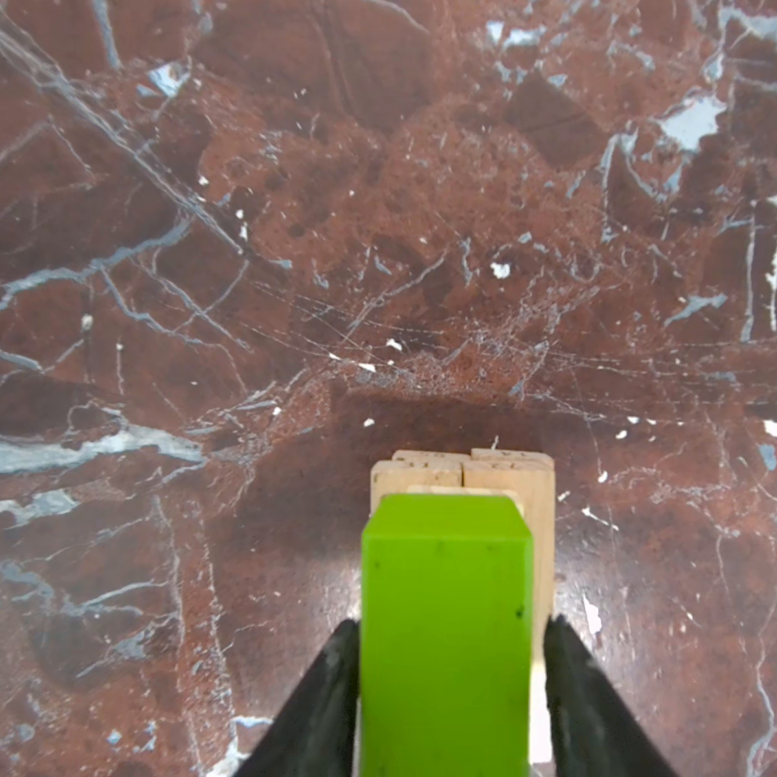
The pale wood block seen at (393,476) — depth? Reply in plain English.
Close to 119 millimetres.

Tell me the sideways offset of the pale wood block seen at (393,476) relative to the end effector. Reply in plain English.
Close to 14 millimetres left.

how about the pale wood block seen at (393,476), up or down from the gripper's centerline in the gripper cam? Reply in plain English.
I'd say up.

